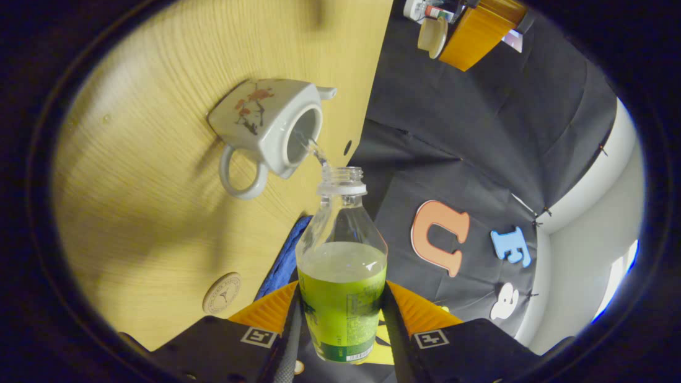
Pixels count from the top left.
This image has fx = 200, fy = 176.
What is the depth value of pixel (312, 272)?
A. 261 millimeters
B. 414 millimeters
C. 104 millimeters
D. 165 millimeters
C
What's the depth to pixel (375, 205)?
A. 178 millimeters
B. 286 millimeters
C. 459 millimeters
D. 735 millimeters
D
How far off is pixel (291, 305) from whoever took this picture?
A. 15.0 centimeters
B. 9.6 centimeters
B
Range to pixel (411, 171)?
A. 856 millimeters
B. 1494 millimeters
A
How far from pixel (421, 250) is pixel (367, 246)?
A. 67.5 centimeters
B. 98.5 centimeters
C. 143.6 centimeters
A
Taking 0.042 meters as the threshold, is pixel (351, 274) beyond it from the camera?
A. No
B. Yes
B
